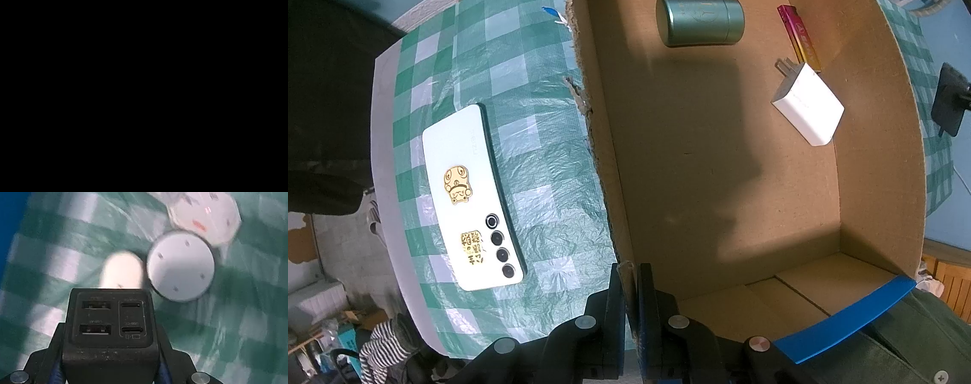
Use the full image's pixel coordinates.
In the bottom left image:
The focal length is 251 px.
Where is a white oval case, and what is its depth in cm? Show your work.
Location: (123, 269)
Endpoints: (102, 269), (144, 269)
Apparent span = 144 − 102 = 42 px
Actual span ≈ 3.6 cm
Depth = focal length × actual span / apparent span = 251 × 3.6 / 42 = 21.5 cm
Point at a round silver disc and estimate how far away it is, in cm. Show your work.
Location: (180, 265)
Endpoints: (180, 230), (180, 302)
Apparent span = 302 − 230 = 72 px
Actual span ≈ 5.9 cm
Depth = focal length × actual span / apparent span = 251 × 5.9 / 72 = 20.6 cm
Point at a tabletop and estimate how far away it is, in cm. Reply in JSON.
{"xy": [283, 314], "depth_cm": 21.3}
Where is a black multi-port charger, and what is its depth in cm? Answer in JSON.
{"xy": [110, 343], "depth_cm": 8.7}
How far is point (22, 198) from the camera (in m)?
0.232
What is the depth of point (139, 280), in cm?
20.7
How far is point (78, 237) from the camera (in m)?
0.240
